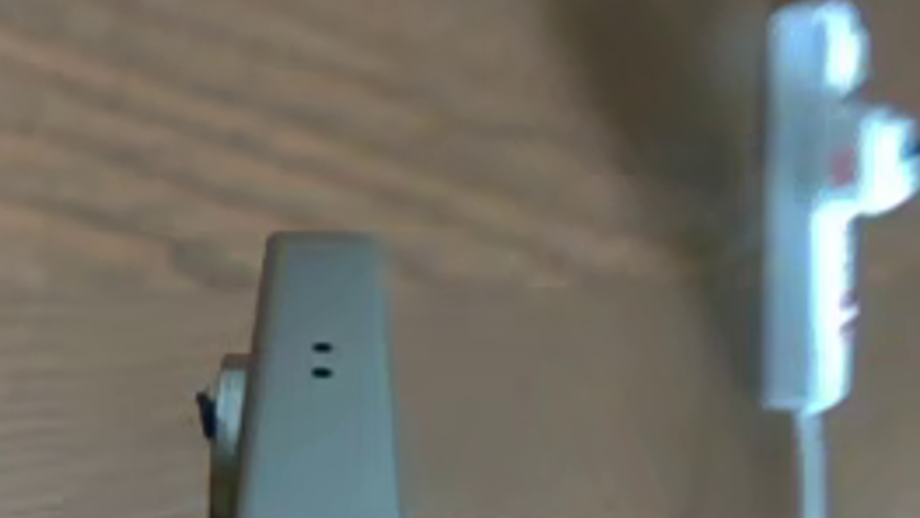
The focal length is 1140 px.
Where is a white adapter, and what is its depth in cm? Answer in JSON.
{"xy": [841, 141], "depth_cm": 54.7}
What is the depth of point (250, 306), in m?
0.294
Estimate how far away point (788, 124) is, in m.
0.573
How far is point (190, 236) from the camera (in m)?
0.277
